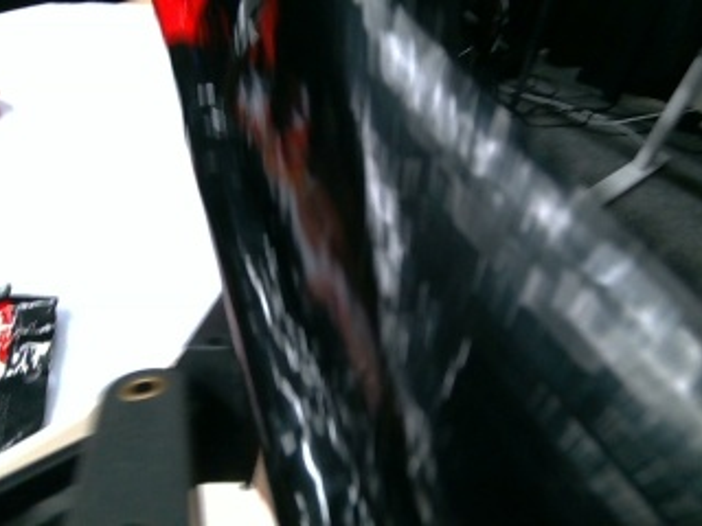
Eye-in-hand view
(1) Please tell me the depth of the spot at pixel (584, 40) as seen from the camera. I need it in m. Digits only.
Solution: 1.815
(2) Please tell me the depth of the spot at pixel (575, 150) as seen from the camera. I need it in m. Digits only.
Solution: 1.591
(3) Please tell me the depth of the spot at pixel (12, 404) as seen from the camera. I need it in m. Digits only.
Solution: 0.232
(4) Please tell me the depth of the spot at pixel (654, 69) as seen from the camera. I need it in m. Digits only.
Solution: 1.686
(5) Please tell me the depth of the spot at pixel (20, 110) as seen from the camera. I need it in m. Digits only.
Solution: 0.406
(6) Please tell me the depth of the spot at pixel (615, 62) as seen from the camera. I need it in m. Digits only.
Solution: 1.756
